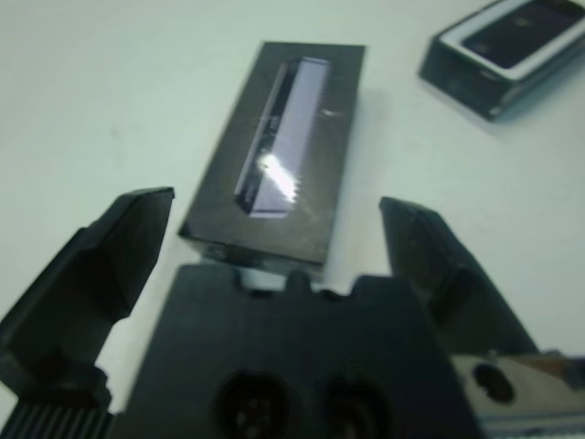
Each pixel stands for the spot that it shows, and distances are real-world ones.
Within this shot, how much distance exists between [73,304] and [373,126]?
141mm

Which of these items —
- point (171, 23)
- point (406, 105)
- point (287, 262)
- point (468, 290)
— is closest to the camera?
point (468, 290)

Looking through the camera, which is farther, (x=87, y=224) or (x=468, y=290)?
(x=87, y=224)

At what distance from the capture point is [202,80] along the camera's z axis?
16.8cm

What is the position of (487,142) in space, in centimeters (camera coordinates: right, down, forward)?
(10.0, -3.7, 12.7)

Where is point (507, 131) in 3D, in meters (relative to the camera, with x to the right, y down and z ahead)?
(0.112, -0.043, 0.129)

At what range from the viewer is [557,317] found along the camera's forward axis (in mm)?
93

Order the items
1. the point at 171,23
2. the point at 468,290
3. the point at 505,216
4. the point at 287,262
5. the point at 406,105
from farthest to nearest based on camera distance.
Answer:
the point at 171,23 → the point at 406,105 → the point at 505,216 → the point at 287,262 → the point at 468,290

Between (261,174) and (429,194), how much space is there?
0.245ft

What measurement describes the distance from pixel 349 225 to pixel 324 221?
0.029 metres

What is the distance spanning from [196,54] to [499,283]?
209 millimetres

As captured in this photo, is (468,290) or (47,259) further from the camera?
(47,259)

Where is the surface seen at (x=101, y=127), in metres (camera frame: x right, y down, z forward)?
(-0.103, -0.055, 0.159)

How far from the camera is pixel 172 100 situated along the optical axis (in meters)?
0.163

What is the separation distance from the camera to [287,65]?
0.129 meters

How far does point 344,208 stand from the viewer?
120 millimetres

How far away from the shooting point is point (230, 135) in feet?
0.370

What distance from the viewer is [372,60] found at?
16.1cm

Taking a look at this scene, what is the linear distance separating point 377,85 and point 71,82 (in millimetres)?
200

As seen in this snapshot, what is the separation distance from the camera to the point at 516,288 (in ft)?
0.323

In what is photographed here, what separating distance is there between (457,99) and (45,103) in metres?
0.249

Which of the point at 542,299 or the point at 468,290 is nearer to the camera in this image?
the point at 468,290

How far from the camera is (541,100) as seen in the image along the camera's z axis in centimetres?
13.5
